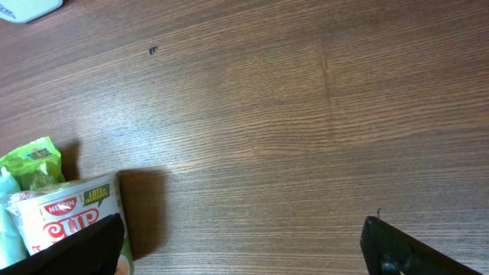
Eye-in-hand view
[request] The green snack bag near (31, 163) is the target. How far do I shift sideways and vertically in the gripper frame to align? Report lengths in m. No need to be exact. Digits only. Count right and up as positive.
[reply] (-0.23, -0.07)
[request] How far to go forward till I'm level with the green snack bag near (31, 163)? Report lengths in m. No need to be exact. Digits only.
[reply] 0.16
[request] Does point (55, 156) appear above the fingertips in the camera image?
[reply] yes
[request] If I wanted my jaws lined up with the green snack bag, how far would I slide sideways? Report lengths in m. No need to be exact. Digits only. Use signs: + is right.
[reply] -0.23
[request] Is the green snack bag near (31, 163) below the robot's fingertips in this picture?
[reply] no
